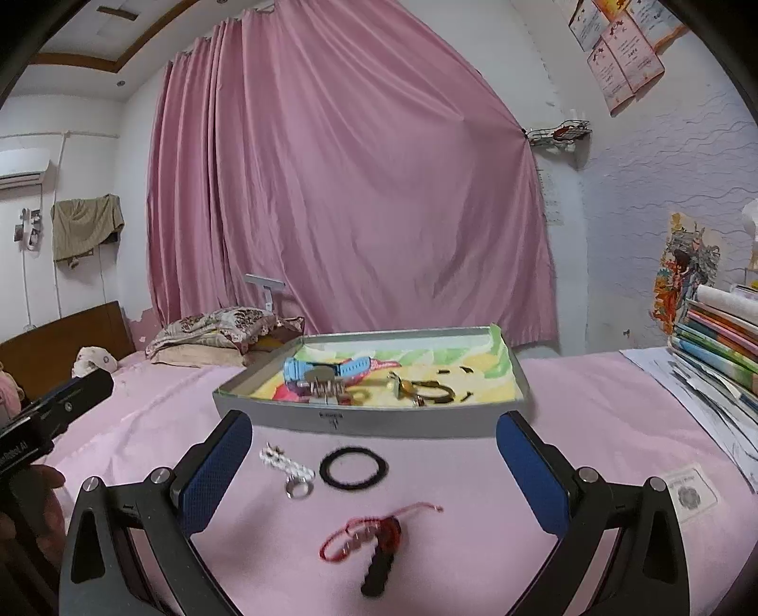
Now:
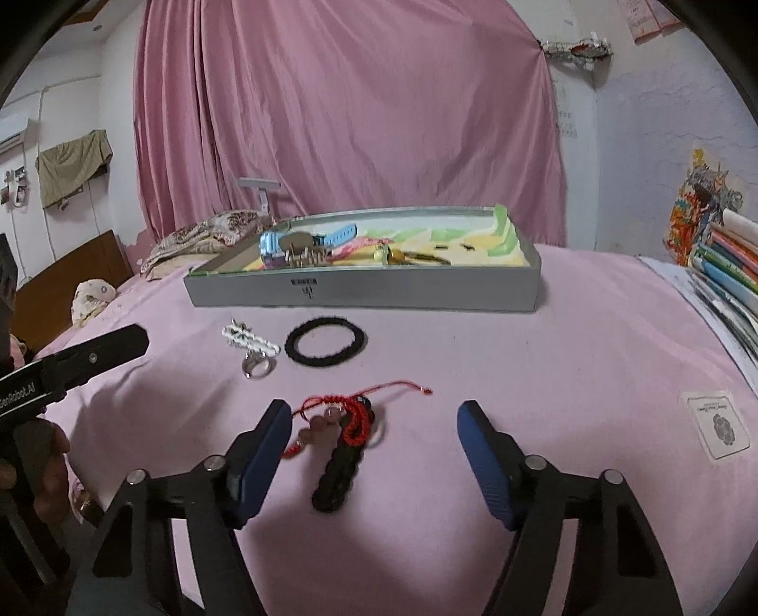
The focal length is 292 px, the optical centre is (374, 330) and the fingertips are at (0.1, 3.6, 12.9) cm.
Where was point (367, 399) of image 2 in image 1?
[396, 520]
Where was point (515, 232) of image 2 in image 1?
[508, 354]
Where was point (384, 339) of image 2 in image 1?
[402, 467]
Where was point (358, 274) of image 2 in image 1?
[378, 413]
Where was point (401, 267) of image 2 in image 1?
[413, 406]
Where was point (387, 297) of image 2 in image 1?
[402, 429]
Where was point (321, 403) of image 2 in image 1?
[361, 523]
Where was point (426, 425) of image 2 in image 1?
[440, 534]
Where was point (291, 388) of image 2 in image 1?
[331, 508]
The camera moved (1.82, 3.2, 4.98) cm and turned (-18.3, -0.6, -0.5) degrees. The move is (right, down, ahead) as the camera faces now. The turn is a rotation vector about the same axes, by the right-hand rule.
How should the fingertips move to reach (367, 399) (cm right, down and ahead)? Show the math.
Match in image 1: (396, 520)
Lens distortion: too large to triangulate
Depth ≈ 13.6 cm
Right of the camera = (x - centre x) * depth / focal length = (367 - 374) * 13.6 / 292 = -0.3 cm
Down from the camera = (y - centre y) * depth / focal length = (399 - 330) * 13.6 / 292 = 3.2 cm
Offset = (right, down, depth) - fingertips = (-0.3, 3.2, 13.6) - (0.1, 3.6, 12.9) = (-0.4, -0.4, 0.7) cm
Between the fingers? maybe
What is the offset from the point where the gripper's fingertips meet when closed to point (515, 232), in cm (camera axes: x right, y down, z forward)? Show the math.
Match in image 1: (508, 354)
Lens distortion: too large to triangulate
Depth ≈ 28.6 cm
Right of the camera ≈ 15.7 cm
Down from the camera ≈ -10.9 cm
Offset = (right, down, depth) - fingertips = (15.7, -10.9, 28.6) - (0.1, 3.6, 12.9) = (15.6, -14.5, 15.7) cm
Between the fingers? no
